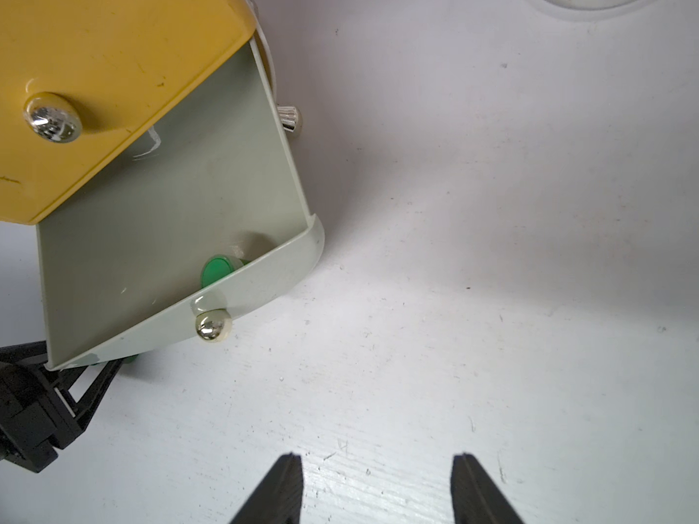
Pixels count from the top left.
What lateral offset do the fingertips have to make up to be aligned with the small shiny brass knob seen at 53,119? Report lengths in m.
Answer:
0.168 metres left
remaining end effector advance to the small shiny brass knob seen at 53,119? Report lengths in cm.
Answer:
12.4 centimetres
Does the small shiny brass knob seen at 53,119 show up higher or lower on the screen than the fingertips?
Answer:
higher
